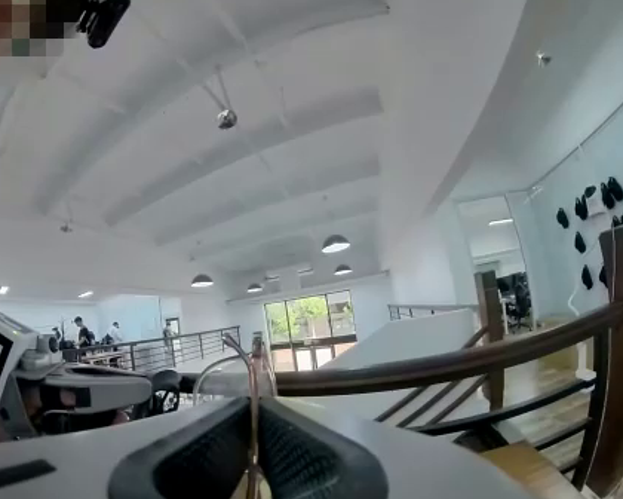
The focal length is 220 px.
please estimate depth for pixel (359, 186)
Measure in m. A rough figure will do. Just the number.
4.7
what is distance of pixel (273, 308) to the camera
Measure in m. A rough figure will do. Just the number.
6.2
I'd like the distance from the camera to pixel (324, 233). Measure in m. A rough figure will do. Just the number.
6.0
